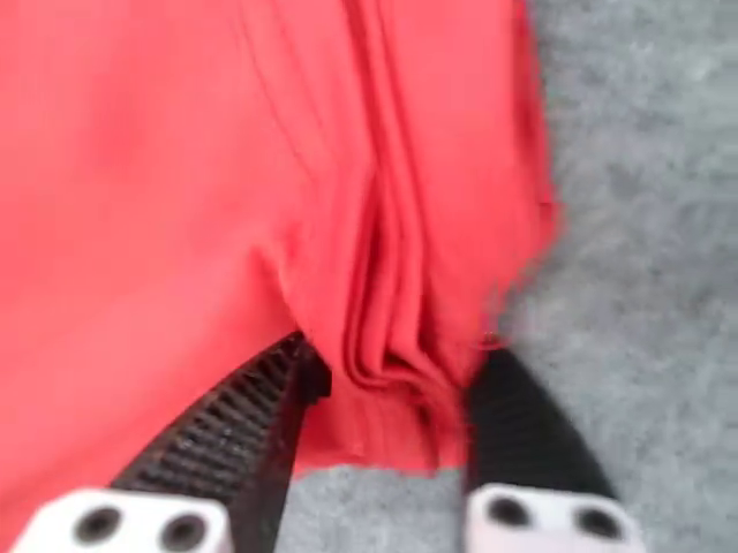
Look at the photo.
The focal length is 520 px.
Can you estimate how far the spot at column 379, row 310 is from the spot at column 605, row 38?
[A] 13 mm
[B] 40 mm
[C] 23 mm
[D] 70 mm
[D]
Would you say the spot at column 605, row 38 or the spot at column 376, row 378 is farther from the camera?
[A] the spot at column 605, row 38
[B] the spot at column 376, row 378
[B]
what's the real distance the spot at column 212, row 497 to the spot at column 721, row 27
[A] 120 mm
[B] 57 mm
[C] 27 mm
[A]
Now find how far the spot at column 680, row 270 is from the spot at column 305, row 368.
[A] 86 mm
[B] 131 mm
[A]
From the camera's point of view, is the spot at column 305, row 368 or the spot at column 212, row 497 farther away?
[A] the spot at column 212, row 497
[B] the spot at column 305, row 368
[B]
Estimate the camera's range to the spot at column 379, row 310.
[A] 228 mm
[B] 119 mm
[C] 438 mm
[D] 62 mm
[B]
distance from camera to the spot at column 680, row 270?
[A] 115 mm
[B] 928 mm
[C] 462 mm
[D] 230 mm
[A]
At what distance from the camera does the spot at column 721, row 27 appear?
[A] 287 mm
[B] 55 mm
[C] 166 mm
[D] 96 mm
[D]
